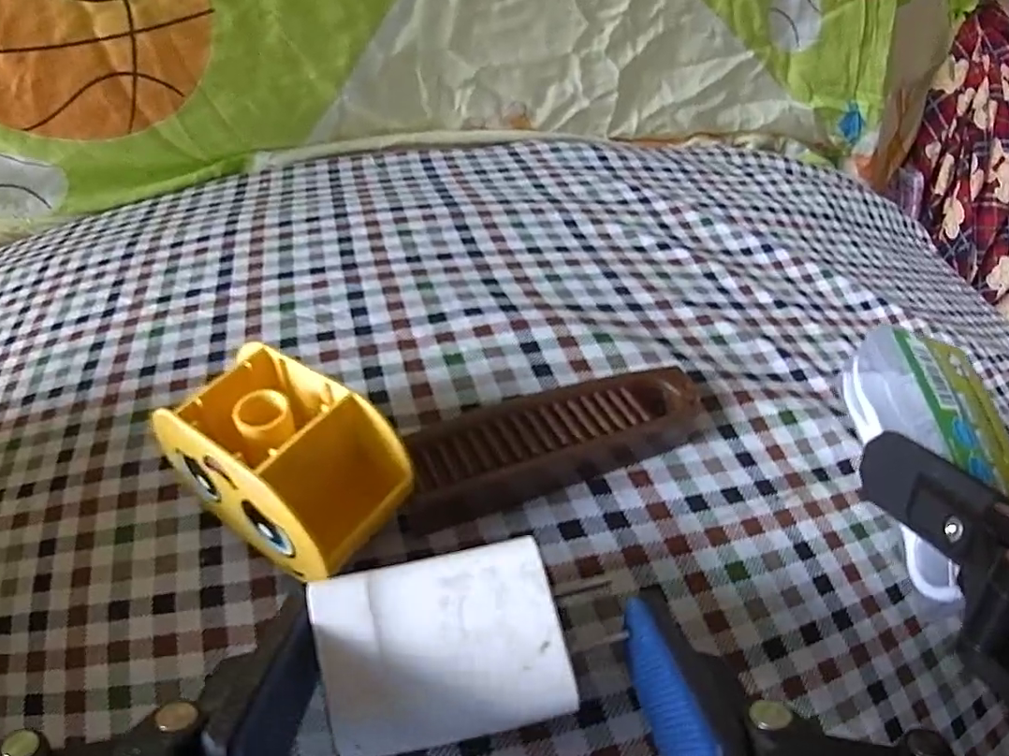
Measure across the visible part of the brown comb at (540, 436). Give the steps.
Actual size ~ 3.0 cm
Endpoints: (528, 395), (557, 492)
Size in the image = sqrt((557 - 528)**2 + (492 - 395)**2) = 101 px
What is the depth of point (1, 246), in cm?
25.7
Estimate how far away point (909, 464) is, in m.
0.104
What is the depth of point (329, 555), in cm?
11.8
